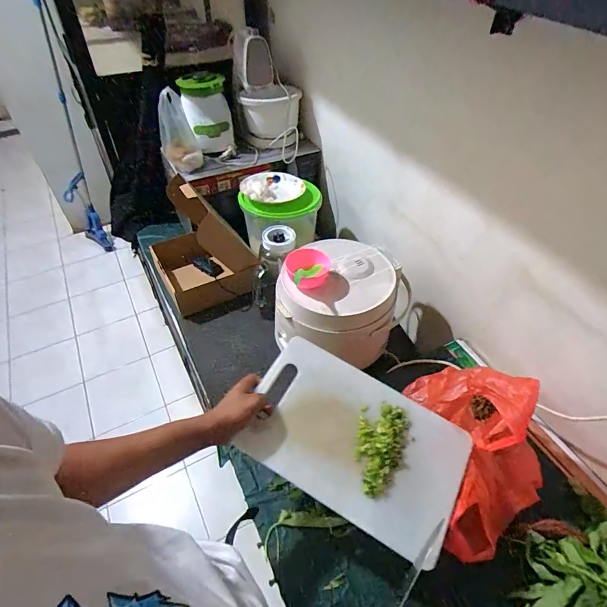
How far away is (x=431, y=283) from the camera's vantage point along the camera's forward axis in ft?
3.62

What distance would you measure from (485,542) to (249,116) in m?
1.29

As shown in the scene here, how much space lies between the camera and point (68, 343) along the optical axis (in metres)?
2.00

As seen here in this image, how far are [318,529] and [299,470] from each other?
0.18m

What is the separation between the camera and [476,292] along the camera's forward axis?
989mm

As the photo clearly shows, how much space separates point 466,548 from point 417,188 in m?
0.84

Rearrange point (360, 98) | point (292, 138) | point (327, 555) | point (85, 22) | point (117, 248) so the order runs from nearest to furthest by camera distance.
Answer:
point (327, 555) < point (360, 98) < point (292, 138) < point (85, 22) < point (117, 248)

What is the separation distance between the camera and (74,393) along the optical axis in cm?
185.4

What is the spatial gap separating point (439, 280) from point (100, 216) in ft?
7.23

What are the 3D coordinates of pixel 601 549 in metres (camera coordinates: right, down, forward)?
(0.513, 0.422, 0.667)

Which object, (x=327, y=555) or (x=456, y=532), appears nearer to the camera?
(x=456, y=532)

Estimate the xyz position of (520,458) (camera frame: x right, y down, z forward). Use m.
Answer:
(0.411, 0.294, 0.735)

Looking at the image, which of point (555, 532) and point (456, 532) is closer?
point (456, 532)

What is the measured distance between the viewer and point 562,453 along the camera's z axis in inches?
31.58

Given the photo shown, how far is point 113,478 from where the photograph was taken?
0.53m

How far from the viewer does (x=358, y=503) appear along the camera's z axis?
59.6cm

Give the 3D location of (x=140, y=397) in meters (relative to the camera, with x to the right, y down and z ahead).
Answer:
(-0.802, 0.464, 1.910)

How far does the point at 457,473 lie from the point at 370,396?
0.598 ft

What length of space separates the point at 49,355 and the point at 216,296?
4.542ft

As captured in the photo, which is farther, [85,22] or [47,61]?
[47,61]

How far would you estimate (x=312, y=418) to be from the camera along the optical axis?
668mm

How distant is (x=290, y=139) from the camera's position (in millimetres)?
1318

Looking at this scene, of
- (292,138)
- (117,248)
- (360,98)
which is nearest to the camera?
(360,98)
